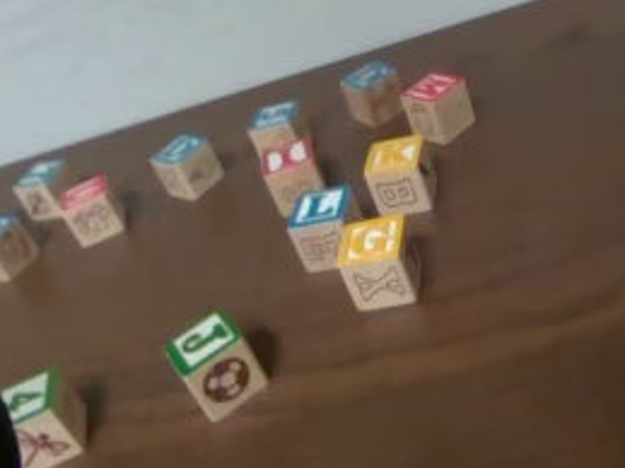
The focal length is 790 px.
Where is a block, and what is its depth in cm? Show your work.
Position in the image: (213, 358)
Endpoints: (193, 329), (243, 403)
Apparent span = sqrt((243 - 193)^2 + (403 - 329)^2) = 89 px
Actual span ≈ 3.9 cm
Distance = focal length * actual span / apparent span = 790 * 3.9 / 89 = 34.6 cm
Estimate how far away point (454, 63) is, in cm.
55.2
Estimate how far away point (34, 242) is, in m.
0.523
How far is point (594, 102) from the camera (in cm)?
45.4
